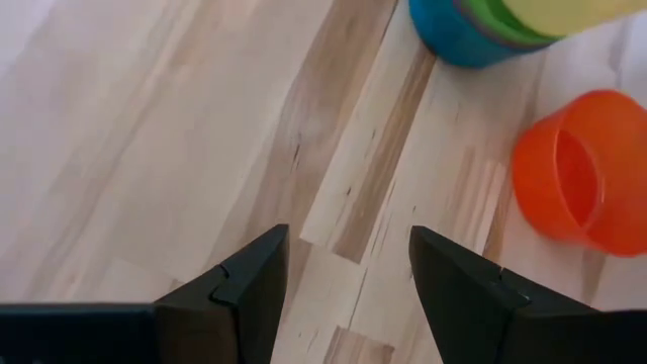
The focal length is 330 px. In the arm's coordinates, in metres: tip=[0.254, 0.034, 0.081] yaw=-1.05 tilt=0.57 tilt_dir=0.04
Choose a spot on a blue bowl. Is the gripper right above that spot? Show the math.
Blue bowl: at (466, 47)
Where the gripper would land: (298, 239)
Error right in the image ≈ 0.109 m
Error up in the image ≈ 0.129 m
Image right, in the arm's axes = (cos(yaw), sin(yaw)) = (cos(-1.05), sin(-1.05)) = (0.498, -0.867)
Image up, in the arm's axes = (-sin(yaw), cos(yaw)) = (0.867, 0.498)
Move = error right × image right + error up × image up = 0.109 × (0.498, -0.867) + 0.129 × (0.867, 0.498) = (0.166, -0.030) m
Target = tip + move = (0.254, 0.034) + (0.166, -0.030) = (0.420, 0.004) m
Distance to move = √(0.166² + (-0.030)²) = 0.169 m
Lined up (within 0.02 m)? 0.169 ≥ 0.02, so no
